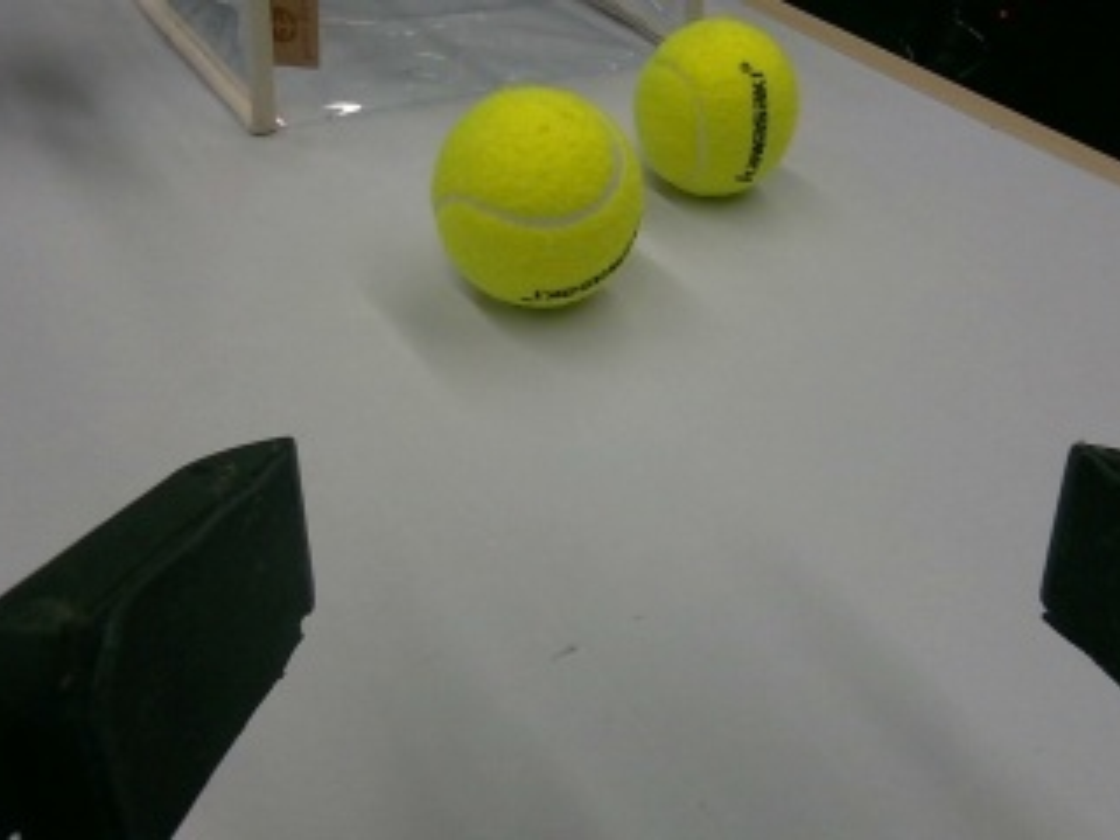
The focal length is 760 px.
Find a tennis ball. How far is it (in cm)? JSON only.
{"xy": [537, 180], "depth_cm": 20.9}
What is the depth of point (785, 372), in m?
0.248
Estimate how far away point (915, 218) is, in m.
0.332
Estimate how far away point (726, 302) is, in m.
0.271
